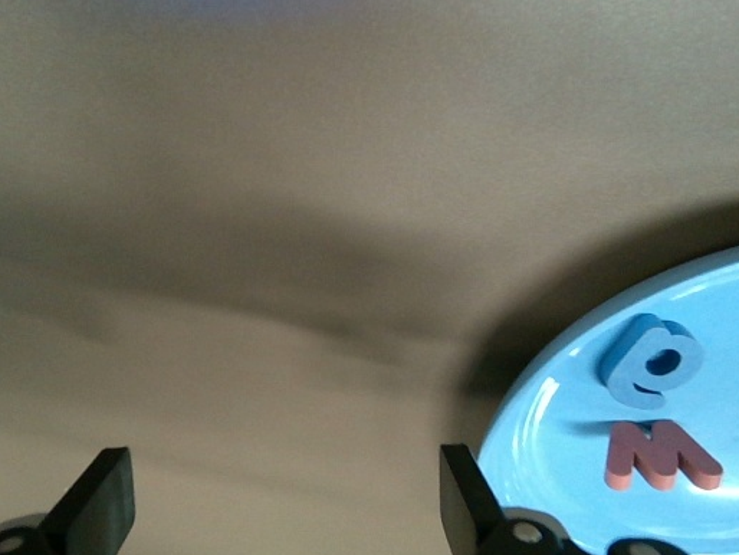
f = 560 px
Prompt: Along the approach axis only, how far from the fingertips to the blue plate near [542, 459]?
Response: 45mm

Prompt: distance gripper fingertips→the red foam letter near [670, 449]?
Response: 134mm

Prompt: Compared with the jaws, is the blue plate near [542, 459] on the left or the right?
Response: right

